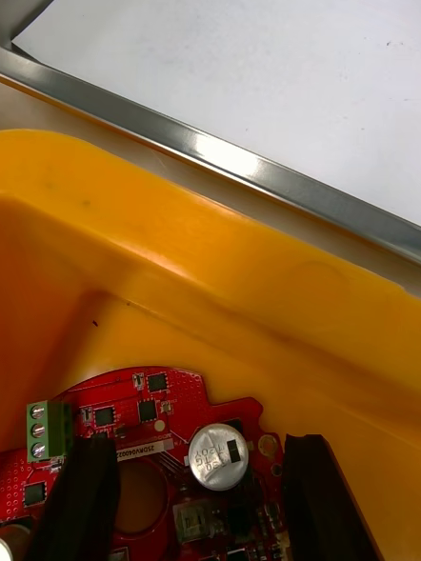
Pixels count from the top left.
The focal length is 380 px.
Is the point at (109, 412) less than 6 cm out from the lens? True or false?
false
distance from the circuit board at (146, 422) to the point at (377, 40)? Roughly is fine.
Somewhere around 18 cm.
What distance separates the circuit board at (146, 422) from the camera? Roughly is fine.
Roughly 12 cm from the viewpoint.
